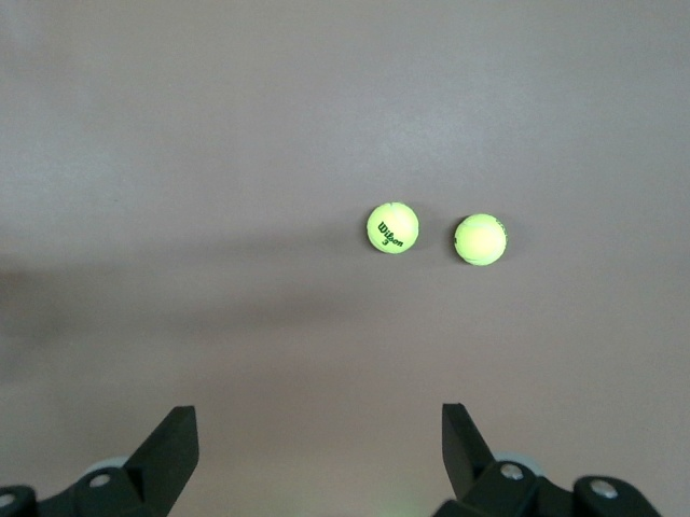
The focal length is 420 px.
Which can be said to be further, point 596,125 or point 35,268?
point 35,268

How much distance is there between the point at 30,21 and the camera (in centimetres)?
54.5

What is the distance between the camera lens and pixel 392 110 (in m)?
0.554

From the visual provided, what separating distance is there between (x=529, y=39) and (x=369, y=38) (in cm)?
20.7

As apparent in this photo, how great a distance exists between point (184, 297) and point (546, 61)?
592 mm

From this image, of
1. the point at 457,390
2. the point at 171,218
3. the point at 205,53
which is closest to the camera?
the point at 205,53

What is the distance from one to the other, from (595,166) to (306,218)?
0.400 metres

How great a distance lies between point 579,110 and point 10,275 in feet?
2.752

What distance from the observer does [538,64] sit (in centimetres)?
53.8

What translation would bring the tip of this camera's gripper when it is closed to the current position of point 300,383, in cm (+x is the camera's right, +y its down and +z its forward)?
(-6.1, 12.9, 47.0)

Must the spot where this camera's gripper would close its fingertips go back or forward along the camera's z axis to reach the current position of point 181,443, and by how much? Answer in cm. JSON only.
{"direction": "back", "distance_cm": 2.8}

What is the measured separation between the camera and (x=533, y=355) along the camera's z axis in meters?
0.614

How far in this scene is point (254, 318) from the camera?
24.24 inches

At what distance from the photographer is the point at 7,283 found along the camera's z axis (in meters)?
0.615

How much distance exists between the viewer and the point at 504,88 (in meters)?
0.545

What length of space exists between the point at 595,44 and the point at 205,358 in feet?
2.266

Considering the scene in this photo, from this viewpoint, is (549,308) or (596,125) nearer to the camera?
(596,125)

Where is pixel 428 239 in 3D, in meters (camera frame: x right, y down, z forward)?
(0.114, -0.029, 0.586)

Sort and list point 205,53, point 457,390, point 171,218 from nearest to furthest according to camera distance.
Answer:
point 205,53 → point 171,218 → point 457,390

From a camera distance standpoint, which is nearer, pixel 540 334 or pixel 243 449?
pixel 540 334

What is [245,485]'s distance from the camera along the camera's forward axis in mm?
671

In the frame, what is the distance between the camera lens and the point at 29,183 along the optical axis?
58.6 centimetres

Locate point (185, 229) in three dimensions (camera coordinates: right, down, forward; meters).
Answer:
(-0.230, -0.043, 0.593)

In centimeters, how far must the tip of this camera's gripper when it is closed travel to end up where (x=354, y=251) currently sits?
43.5

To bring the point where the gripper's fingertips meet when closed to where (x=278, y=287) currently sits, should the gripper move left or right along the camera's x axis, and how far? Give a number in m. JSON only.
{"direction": "left", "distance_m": 0.089}

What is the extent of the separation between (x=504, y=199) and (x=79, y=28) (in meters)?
0.612

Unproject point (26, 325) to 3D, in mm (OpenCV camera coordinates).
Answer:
(-488, 100, 627)
